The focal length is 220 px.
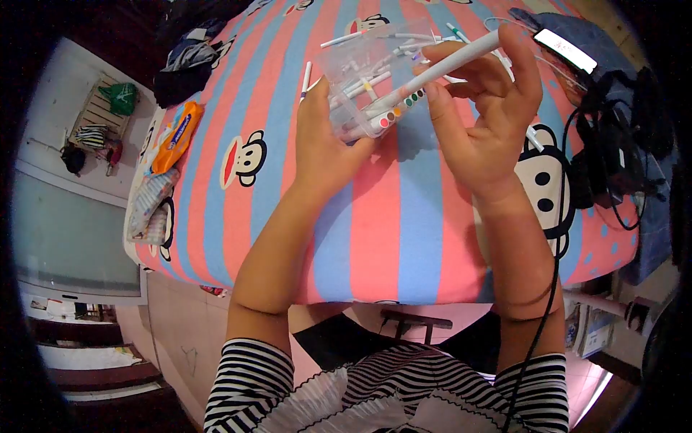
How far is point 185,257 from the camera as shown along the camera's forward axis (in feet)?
1.241

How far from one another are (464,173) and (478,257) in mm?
146

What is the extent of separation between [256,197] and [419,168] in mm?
247

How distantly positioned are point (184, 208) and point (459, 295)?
529 millimetres

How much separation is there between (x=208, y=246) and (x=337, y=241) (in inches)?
9.96

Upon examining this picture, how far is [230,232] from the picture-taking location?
13.25 inches

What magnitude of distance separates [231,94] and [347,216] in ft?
1.361

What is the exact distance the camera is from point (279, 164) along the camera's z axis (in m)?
0.338

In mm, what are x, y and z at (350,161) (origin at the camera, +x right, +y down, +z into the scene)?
(3, -57, 229)

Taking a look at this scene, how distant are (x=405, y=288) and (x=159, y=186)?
56.4 centimetres

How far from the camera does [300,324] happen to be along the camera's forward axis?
1.604ft

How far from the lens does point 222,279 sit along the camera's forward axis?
0.345 meters

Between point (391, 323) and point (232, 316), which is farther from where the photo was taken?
point (391, 323)

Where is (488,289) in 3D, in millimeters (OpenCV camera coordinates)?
(181, 94, 234)

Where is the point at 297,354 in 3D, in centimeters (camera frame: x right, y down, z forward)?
(-12.5, 34.5, 46.5)

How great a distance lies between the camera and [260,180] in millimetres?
338

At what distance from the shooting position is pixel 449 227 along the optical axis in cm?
24.9

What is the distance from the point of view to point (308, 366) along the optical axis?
45.8cm

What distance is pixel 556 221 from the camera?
199 mm
